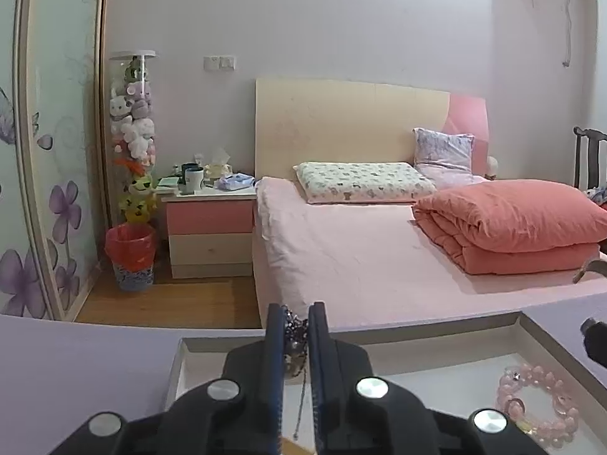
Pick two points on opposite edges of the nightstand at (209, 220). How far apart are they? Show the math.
Physical size: about 45.9 cm
Endpoints: (208, 187), (212, 276)
Apparent size = sqrt((212 - 208)^2 + (276 - 187)^2) = 89 px
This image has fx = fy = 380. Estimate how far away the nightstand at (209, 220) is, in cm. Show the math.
Distance from the camera = focal length * physical size / apparent size = 380 * 45.9 / 89 = 196.0 cm
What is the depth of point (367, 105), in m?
2.083
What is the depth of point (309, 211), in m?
1.651
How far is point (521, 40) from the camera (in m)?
2.151
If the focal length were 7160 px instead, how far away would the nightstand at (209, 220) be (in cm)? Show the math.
Distance from the camera = focal length * physical size / apparent size = 7160 * 45.9 / 89 = 3692.6 cm
